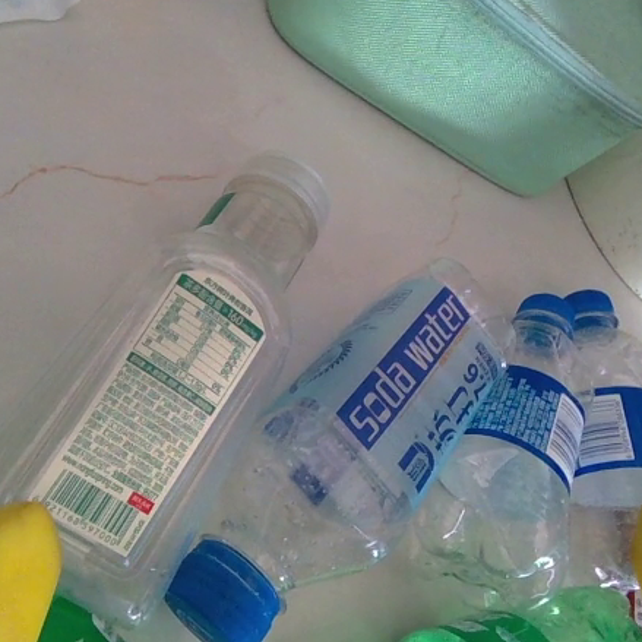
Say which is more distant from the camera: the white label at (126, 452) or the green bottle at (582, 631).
the green bottle
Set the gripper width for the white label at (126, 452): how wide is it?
approximately 27 mm
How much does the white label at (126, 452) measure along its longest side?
approximately 75 mm
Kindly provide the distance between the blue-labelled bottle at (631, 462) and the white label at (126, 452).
approximately 220 mm
